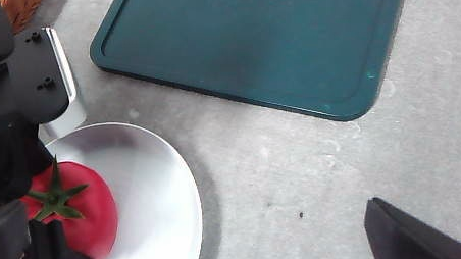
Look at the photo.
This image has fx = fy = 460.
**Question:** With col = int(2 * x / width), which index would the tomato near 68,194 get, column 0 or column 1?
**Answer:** column 0

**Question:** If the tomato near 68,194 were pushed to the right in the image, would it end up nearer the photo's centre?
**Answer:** yes

